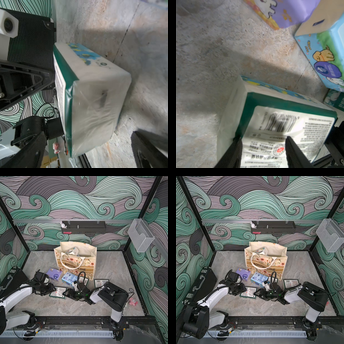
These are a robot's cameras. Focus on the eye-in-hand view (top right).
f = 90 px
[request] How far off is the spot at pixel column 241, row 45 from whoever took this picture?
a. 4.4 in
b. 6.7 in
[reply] a
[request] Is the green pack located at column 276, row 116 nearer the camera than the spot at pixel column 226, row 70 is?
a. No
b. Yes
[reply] b
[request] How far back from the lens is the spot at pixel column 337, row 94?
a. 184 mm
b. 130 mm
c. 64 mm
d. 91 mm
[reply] a
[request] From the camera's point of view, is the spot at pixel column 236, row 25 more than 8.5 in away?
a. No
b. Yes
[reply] a
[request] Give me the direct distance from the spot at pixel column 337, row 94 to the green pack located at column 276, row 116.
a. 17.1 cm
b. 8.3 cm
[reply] a
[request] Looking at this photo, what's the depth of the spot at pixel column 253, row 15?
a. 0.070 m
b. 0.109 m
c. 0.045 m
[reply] b
